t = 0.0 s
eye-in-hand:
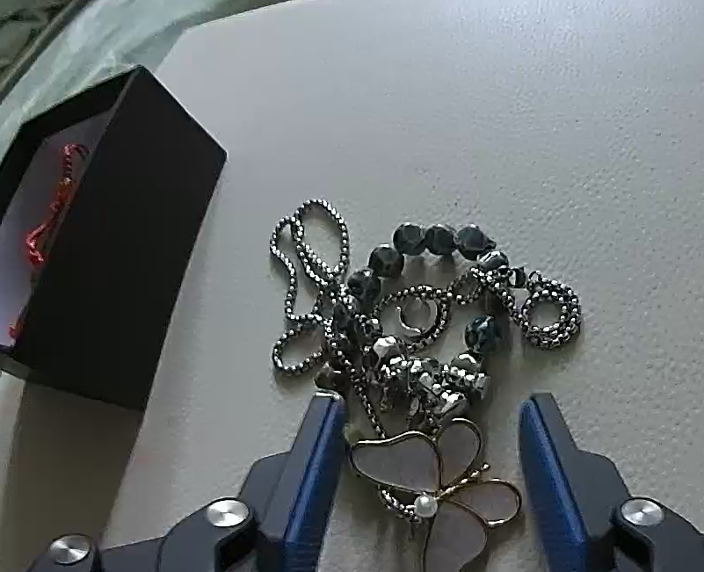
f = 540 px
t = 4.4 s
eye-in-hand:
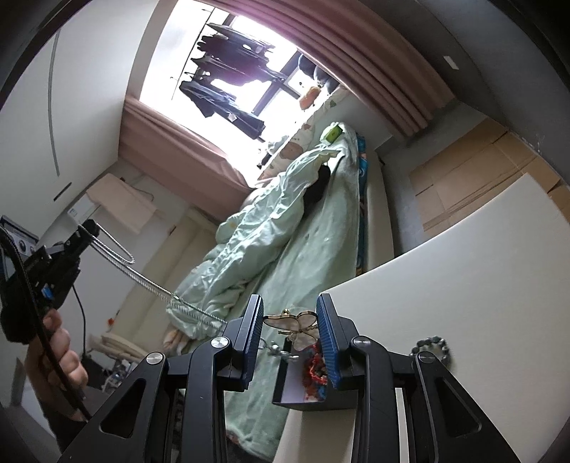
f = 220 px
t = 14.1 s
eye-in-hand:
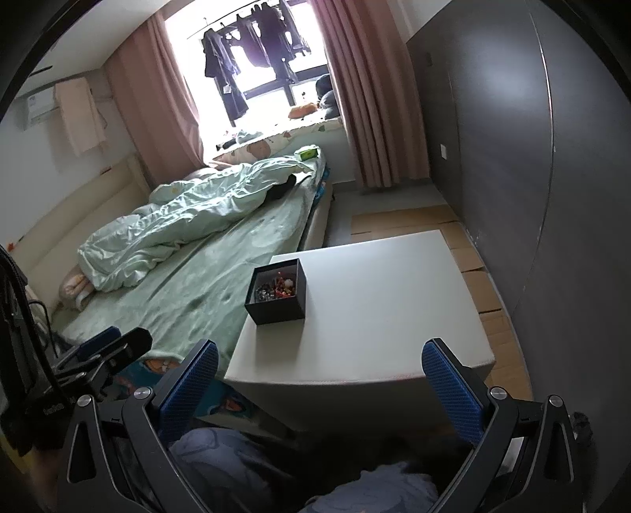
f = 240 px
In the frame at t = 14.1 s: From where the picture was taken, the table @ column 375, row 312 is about 408 mm away.
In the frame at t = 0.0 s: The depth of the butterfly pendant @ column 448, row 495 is 115 mm.
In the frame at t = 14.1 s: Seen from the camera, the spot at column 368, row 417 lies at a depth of 424 mm.
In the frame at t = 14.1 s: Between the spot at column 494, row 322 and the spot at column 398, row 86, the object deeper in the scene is the spot at column 398, row 86.
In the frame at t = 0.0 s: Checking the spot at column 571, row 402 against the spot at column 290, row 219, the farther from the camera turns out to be the spot at column 290, row 219.
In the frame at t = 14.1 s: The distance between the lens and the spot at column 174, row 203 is 1215 mm.
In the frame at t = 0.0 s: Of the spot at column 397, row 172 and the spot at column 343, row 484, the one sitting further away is the spot at column 397, row 172.
